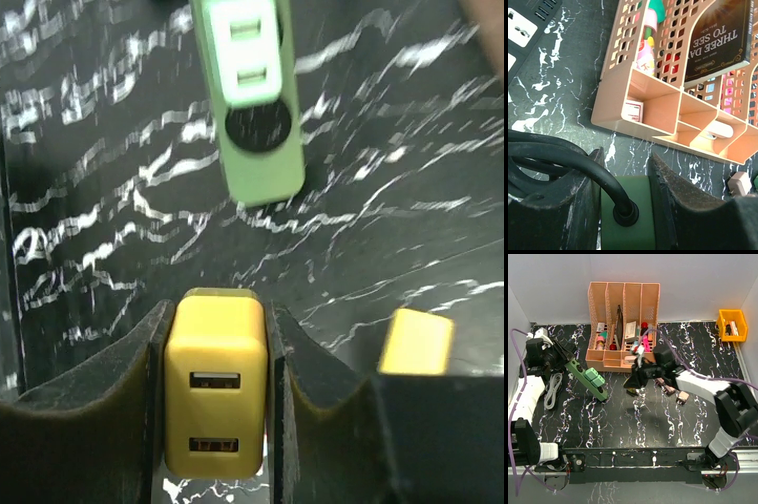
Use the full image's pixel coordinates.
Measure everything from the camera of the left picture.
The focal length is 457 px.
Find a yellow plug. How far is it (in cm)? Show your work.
Pixel: (214, 399)
Edges: (217, 292), (217, 478)
Size in pixels = 478 − 292 = 186 px
Physical size ≈ 4.8 cm
Depth = focal length × physical size ÷ size in pixels = 457 × 4.8 ÷ 186 = 11.8 cm
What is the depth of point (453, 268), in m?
0.244
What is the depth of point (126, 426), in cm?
8.5
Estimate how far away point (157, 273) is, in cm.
31.9
